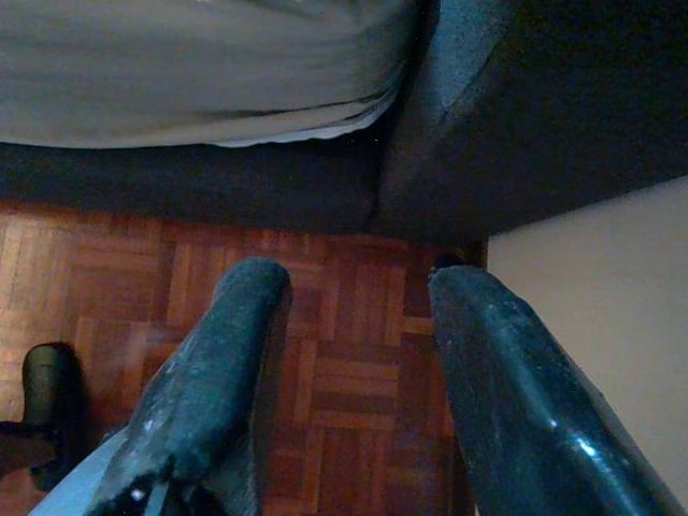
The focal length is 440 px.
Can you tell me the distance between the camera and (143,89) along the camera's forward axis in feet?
1.149

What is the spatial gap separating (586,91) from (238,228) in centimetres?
56.4

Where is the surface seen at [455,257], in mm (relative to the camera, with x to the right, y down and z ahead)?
(191, 13, 737)

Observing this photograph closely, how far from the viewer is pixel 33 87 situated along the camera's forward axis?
13.45 inches

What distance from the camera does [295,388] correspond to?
2.306ft

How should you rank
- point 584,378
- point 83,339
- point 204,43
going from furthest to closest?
point 83,339 > point 204,43 > point 584,378

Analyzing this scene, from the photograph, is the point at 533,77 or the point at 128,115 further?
the point at 128,115

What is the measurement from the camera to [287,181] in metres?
0.495

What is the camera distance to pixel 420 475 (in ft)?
2.316

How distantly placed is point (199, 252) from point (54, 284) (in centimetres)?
22.5

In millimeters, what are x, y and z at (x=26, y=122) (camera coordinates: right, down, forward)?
(-279, -113, 386)

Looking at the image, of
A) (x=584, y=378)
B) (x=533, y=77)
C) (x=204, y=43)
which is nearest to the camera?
(x=584, y=378)

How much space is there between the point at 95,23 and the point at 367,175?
11.71 inches

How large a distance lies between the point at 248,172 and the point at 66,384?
1.470 ft

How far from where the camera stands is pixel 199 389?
0.185 ft

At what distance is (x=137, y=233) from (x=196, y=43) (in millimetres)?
462

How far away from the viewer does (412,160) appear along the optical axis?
0.354m

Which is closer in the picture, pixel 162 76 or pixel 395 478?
pixel 162 76

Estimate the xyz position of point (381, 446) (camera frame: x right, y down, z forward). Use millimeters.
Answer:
(63, 320, 705)

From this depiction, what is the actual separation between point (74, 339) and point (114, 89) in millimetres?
474

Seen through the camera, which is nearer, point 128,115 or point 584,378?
point 584,378

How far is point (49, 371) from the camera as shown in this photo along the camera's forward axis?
64.1cm

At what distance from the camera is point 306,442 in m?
0.699
